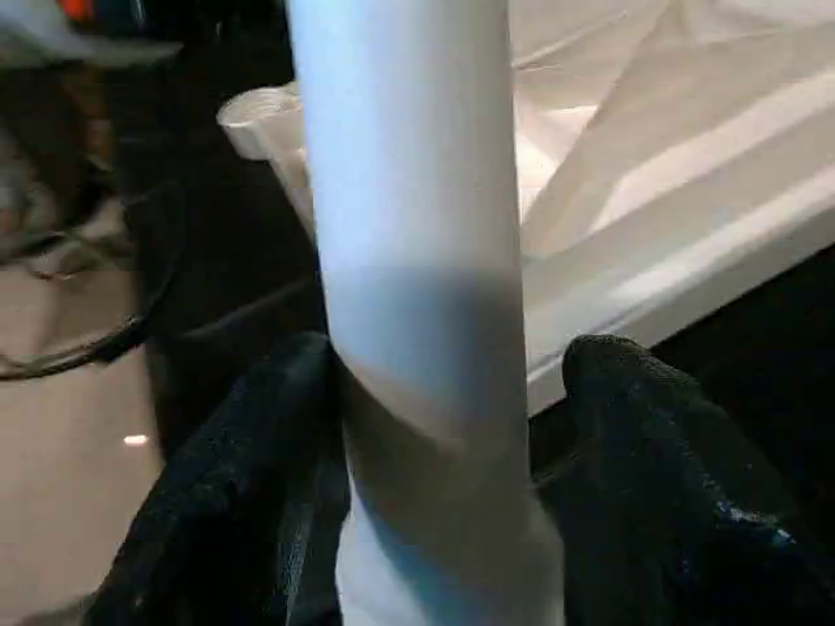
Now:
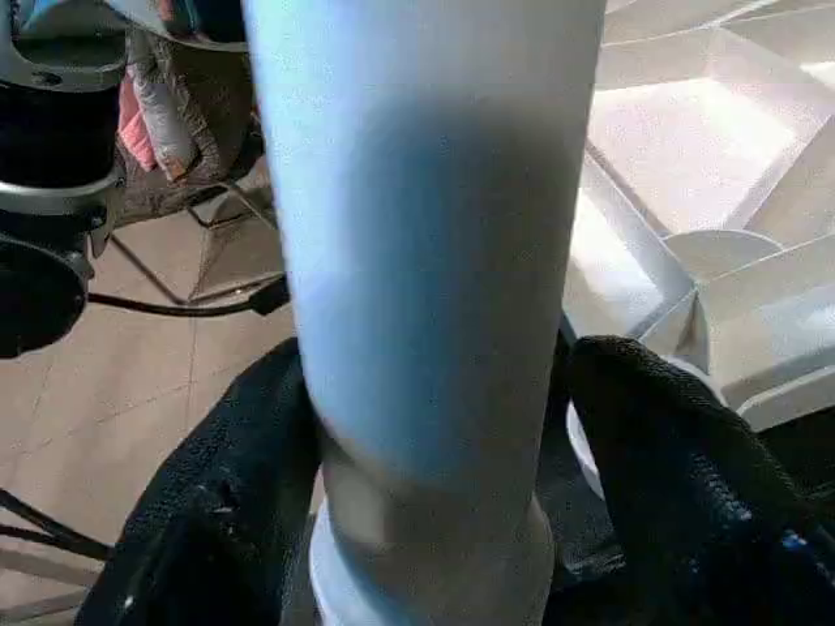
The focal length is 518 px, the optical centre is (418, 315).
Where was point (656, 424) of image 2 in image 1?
on the gripper
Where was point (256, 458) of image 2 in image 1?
on the gripper
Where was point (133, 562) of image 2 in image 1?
on the gripper
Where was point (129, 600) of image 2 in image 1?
on the gripper
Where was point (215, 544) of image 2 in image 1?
on the gripper
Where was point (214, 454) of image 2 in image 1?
on the gripper
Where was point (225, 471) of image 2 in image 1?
on the gripper
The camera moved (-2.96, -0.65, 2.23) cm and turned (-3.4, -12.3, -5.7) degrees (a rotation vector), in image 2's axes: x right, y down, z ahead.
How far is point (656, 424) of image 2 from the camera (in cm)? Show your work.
Match in image 1: it moves with the camera, so can't triangulate
Estimated depth ≈ 7.4 cm
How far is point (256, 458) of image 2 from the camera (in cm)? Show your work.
Match in image 1: it moves with the camera, so can't triangulate
Estimated depth ≈ 6.8 cm
